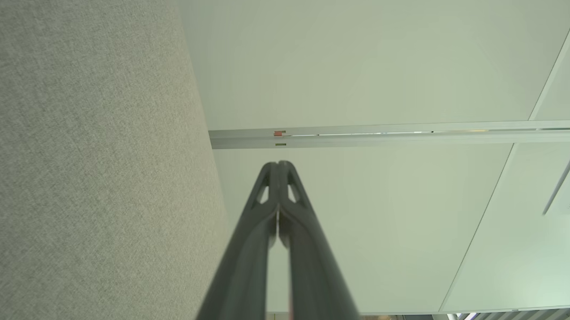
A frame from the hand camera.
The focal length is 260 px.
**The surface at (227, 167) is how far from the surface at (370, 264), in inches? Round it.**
27 inches

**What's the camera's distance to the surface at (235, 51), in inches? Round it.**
26 inches

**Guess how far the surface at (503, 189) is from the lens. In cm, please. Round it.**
86 centimetres

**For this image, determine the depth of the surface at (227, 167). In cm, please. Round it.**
87 centimetres

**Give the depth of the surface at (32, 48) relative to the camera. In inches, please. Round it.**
5 inches

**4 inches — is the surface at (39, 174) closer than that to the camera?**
no

